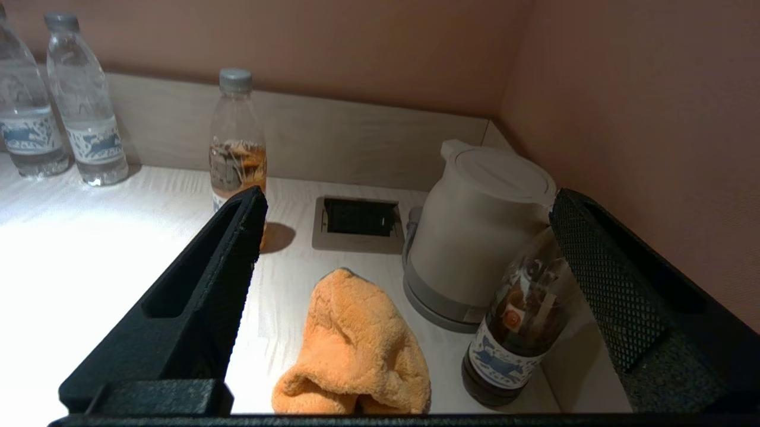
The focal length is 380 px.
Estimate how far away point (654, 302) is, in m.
0.074
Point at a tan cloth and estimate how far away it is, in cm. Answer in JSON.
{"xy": [357, 371], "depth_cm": 29.6}
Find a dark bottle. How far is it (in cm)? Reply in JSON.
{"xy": [523, 324], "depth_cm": 31.4}
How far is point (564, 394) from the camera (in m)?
0.388
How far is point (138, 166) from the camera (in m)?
0.630
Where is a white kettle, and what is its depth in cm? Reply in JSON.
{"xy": [489, 200], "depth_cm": 36.4}
